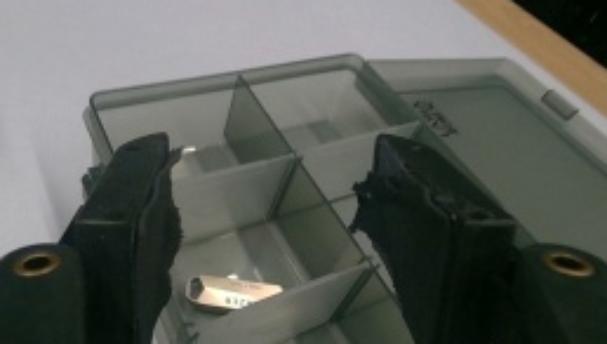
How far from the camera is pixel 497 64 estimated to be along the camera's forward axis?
0.338m

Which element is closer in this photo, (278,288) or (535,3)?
(278,288)

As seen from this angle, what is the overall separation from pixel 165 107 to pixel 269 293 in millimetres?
83

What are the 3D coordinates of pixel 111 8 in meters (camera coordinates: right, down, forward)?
(-0.115, -0.098, 0.289)

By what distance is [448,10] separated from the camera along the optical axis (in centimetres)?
39.7

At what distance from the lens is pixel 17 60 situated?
0.240 meters

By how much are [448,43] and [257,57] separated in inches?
5.65

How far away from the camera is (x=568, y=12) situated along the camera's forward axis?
1.400 m

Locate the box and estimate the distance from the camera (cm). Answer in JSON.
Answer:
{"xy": [203, 107], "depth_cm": 21.4}

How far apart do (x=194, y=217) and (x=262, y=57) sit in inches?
5.45

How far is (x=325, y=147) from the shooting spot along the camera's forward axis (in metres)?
0.198

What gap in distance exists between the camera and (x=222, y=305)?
0.186 m

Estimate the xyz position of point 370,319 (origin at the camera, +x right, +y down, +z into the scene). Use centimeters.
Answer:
(2.1, 4.8, 17.7)

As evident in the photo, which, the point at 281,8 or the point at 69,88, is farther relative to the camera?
the point at 281,8

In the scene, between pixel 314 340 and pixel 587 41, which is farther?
pixel 587 41

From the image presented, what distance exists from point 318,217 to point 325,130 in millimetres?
86

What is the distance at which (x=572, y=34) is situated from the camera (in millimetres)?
1641

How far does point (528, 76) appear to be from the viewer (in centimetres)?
33.8
